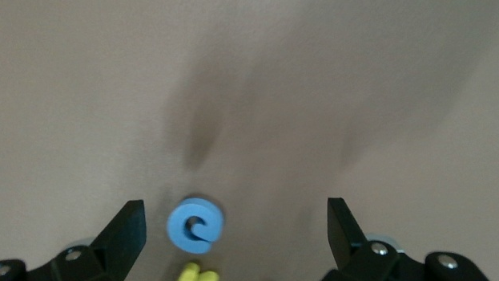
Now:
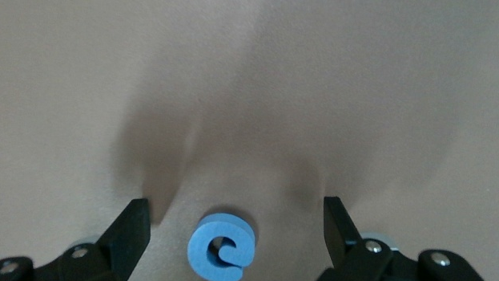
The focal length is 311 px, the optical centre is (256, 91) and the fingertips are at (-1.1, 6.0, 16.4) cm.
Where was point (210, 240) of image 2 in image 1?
[187, 218]
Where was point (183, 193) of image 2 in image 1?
[169, 179]
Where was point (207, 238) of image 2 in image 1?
[185, 216]
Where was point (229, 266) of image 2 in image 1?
[199, 240]
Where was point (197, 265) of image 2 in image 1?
[174, 236]
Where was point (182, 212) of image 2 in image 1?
[165, 193]
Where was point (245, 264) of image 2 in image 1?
[212, 239]
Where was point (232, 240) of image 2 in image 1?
[203, 220]
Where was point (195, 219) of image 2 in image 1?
[176, 200]
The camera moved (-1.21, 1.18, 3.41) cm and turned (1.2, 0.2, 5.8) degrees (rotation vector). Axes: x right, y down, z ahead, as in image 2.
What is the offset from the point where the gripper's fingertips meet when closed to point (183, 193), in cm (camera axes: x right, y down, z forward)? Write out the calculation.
In image 1: (169, 179)
Lens distortion: small
With the camera's turn undone = (169, 179) rotated by (-1.2, -0.2, -5.8) degrees = (177, 195)
Parallax in x = 177 - 183 = -6 px, too small to triangulate
Estimated depth ≈ 15.1 cm
Right of the camera = (x - centre x) × depth / focal length = (183 - 256) × 15.1 / 311 = -3.5 cm
Down from the camera = (y - centre y) × depth / focal length = (193 - 91) × 15.1 / 311 = 5.0 cm
Offset = (right, down, depth) - fingertips = (-3.5, 5.0, 15.1) - (-1.1, 6.0, 16.4) = (-2.4, -1.0, -1.3) cm
Would closing now pinch that exact spot? maybe
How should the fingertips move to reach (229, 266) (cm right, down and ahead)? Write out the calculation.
In image 1: (199, 240)
Lens distortion: small
With the camera's turn undone = (199, 240) rotated by (-1.2, -0.2, -5.8) degrees = (213, 253)
Parallax in x = 213 - 229 = -16 px
Pixels from centre = 213 - 256 = -43 px
Depth = (focal length × move right - pixels from centre × move ahead) / parallax = (311 × (-1.21) - (-43) × 3.41) / (-16) = (-376.31 - (-146.63)) / (-16) = -229.68 / (-16) = 14.4 cm
Right of the camera = (x - centre x) × depth / focal length = (229 - 256) × 14.4 / 311 = -1.3 cm
Down from the camera = (y - centre y) × depth / focal length = (266 - 91) × 14.4 / 311 = 8.1 cm
Offset = (right, down, depth) - fingertips = (-1.3, 8.1, 14.4) - (-1.1, 6.0, 16.4) = (-0.2, 2.1, -2.0) cm
Would closing now pinch that exact spot? no
